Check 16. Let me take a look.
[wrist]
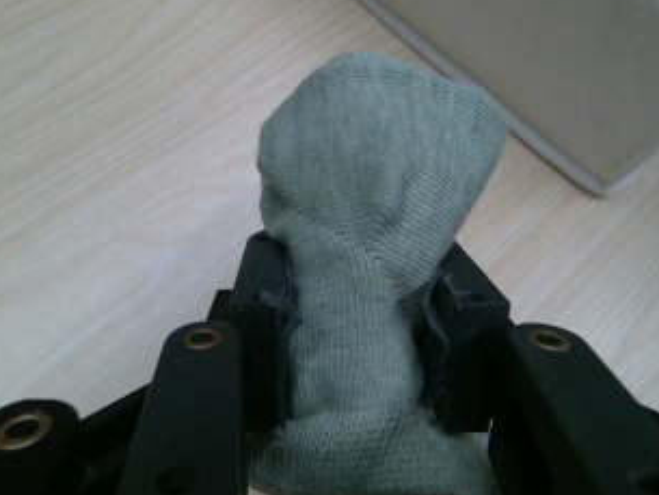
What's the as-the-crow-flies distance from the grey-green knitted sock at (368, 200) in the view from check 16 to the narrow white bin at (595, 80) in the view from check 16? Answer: I get 0.169 m.
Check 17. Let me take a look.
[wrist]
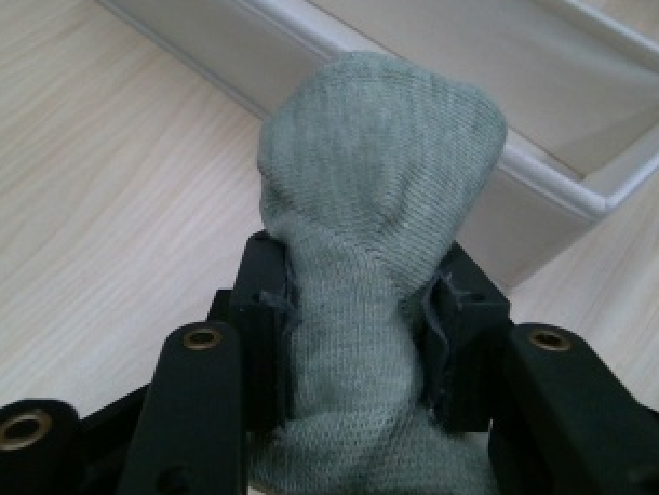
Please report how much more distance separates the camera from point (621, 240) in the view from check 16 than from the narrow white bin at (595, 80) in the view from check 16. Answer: Roughly 0.033 m.
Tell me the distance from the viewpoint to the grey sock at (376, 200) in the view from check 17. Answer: Around 0.091 m.
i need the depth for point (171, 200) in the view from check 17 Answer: I'd say 0.295 m.
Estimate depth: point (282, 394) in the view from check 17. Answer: 0.084 m, roughly.
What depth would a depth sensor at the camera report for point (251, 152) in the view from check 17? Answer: Its depth is about 0.313 m.
